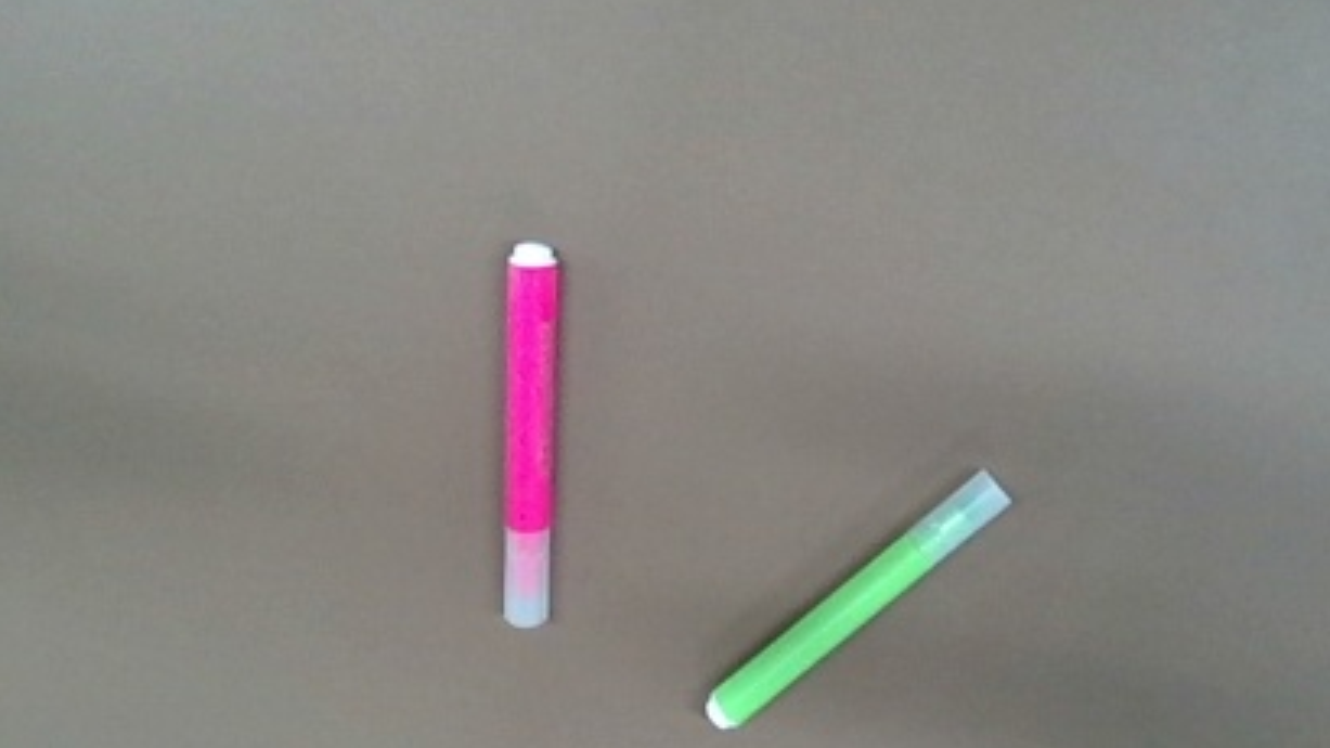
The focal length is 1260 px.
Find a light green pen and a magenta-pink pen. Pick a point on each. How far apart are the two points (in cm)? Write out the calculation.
Light green pen: at (980, 499), depth ≈ 43.4 cm
Magenta-pink pen: at (531, 265), depth ≈ 40.4 cm
Gap in the image plane ≈ 16.9 cm
Depth gap = 43.4 − 40.4 = 3.0 cm
Distance = √(gap in the image plane² + depth gap²) = √(16.9² + 3.0²) = 17.2 cm
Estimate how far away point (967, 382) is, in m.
0.428
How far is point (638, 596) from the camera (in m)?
0.453
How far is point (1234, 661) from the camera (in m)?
0.460
